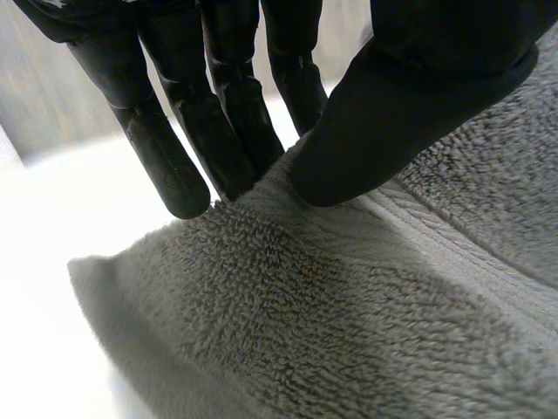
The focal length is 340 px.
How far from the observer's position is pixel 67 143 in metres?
0.657

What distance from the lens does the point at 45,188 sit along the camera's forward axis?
451 mm

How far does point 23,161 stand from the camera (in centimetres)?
61.0

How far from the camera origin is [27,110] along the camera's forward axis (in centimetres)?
61.7

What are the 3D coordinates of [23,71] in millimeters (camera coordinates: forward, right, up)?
(591, -446, 246)

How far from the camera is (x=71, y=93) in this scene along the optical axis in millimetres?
624

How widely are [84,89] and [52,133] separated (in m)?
0.105

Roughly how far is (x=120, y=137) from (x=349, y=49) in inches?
19.41

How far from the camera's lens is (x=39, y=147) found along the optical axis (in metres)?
0.647

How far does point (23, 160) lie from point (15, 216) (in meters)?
0.309

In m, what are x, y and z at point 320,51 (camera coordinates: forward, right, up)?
(0.706, 0.084, 0.334)

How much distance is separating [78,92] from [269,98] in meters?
0.360

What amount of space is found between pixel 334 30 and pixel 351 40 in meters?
0.045

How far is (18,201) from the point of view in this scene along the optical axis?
427 mm

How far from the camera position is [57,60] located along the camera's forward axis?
0.596 metres

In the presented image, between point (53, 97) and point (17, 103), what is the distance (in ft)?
0.201

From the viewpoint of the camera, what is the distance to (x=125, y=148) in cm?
54.4

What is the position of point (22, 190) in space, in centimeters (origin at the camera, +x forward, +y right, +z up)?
(46.0, -34.9, 2.9)
